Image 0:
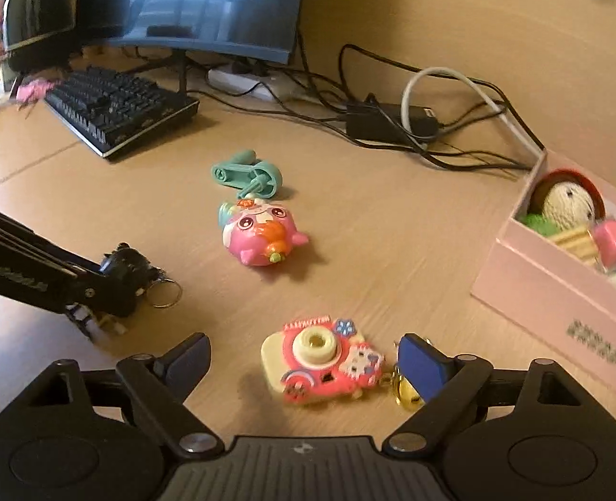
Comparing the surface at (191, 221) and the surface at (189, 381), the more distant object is the surface at (191, 221).
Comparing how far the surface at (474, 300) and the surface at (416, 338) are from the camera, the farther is the surface at (474, 300).
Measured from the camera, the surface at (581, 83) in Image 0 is 271 millimetres away.
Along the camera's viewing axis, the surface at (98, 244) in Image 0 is 252 millimetres out.
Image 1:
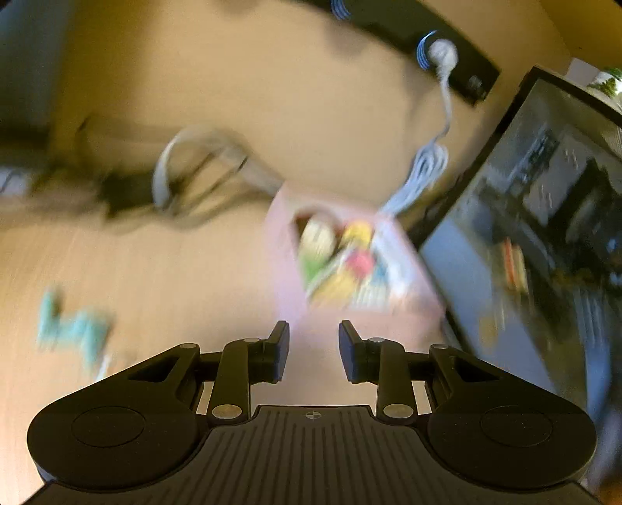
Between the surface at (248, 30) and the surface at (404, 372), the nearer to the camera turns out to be the surface at (404, 372).
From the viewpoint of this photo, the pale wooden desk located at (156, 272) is 277 millimetres away.
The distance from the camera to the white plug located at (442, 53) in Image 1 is 265 millimetres.
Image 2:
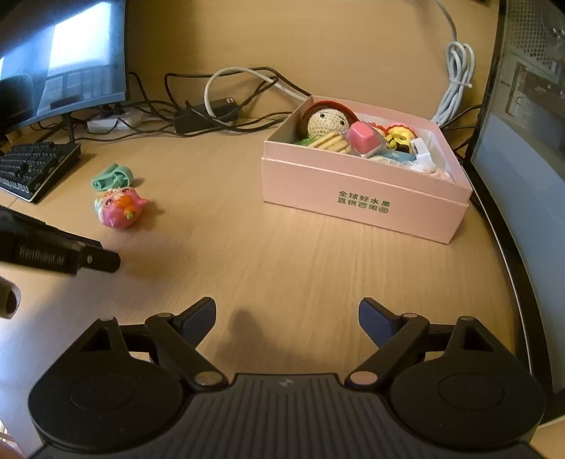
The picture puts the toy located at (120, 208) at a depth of 216 millimetres.
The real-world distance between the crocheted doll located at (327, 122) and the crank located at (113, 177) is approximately 279 millimetres.
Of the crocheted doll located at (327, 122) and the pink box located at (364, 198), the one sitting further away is the crocheted doll.
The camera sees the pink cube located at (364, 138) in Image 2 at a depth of 246 millimetres.
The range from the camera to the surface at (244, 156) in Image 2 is 344 millimetres.
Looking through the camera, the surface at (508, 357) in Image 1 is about 297 millimetres away.
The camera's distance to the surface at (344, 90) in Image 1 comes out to 346 millimetres.
